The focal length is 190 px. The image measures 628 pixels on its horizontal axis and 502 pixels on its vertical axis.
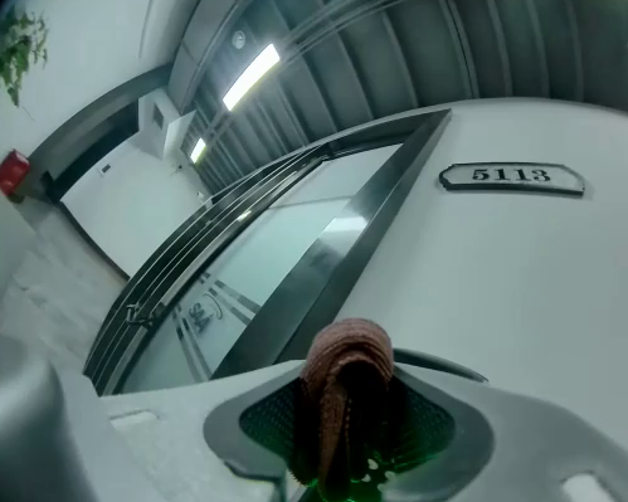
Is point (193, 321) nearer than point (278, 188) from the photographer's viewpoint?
Yes

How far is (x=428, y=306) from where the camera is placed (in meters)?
0.160

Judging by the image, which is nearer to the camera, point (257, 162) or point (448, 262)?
point (448, 262)

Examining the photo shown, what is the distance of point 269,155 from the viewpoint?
9.991 feet

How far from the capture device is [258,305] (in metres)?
0.406

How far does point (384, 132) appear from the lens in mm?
1056

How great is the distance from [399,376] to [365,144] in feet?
4.171

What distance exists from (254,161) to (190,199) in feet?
7.649

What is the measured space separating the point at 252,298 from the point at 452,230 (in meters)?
0.424

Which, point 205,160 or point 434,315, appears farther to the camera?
point 205,160

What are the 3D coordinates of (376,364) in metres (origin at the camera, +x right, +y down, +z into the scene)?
(0.027, 0.051, 0.073)

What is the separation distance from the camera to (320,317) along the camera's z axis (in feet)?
0.639

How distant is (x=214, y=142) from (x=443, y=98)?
4131mm

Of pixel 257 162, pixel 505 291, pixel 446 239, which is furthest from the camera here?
pixel 257 162

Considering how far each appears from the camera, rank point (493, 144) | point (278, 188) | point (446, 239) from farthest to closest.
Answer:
point (278, 188)
point (493, 144)
point (446, 239)

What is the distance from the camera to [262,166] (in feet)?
11.067

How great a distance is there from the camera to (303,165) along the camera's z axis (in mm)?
1157

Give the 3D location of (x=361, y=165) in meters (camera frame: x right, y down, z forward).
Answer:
(0.205, -0.391, 0.807)

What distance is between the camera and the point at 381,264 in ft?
0.766

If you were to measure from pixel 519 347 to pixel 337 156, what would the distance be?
1.294m

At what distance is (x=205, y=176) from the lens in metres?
4.871

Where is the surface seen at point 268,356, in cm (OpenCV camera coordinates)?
(-4.7, 10.1, 17.0)

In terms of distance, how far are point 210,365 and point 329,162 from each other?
3.882 ft
